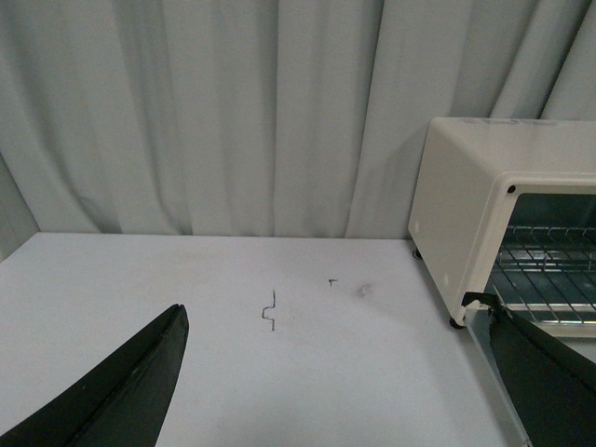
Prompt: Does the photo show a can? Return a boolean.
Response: false

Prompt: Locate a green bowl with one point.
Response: no green bowl in this image

